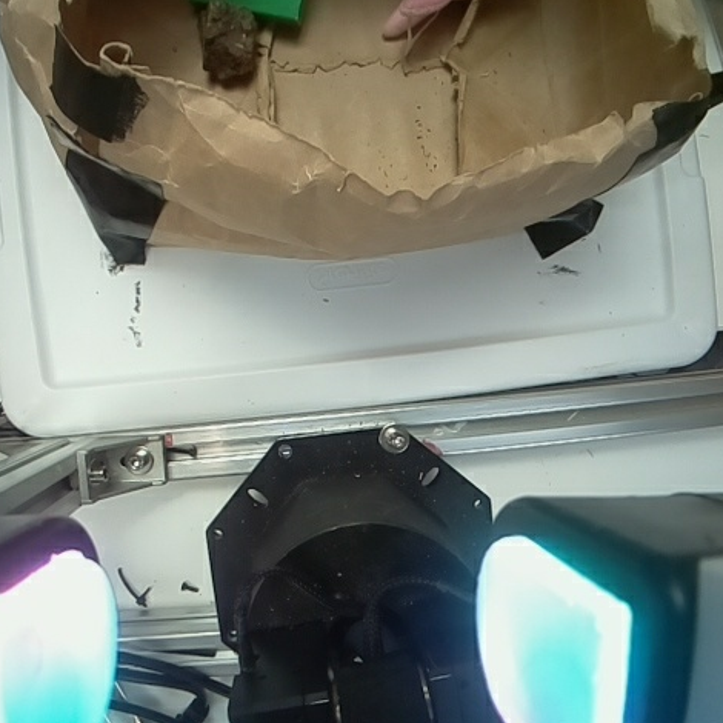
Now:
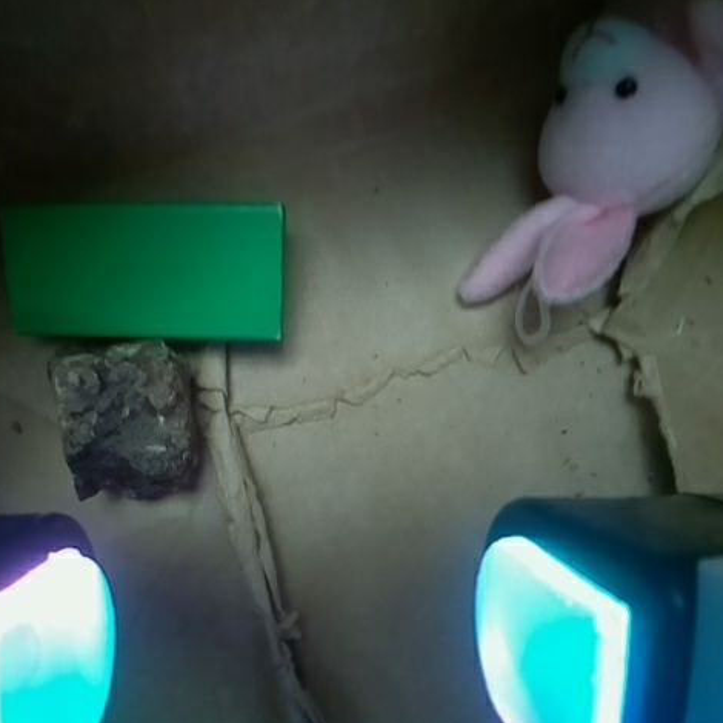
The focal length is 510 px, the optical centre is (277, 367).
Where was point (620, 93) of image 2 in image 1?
out of view
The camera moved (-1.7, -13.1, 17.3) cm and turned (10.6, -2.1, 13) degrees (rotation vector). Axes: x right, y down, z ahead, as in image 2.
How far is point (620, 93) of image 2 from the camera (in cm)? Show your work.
Match in image 1: out of view, so can't triangulate
Estimated depth ≈ 10.3 cm
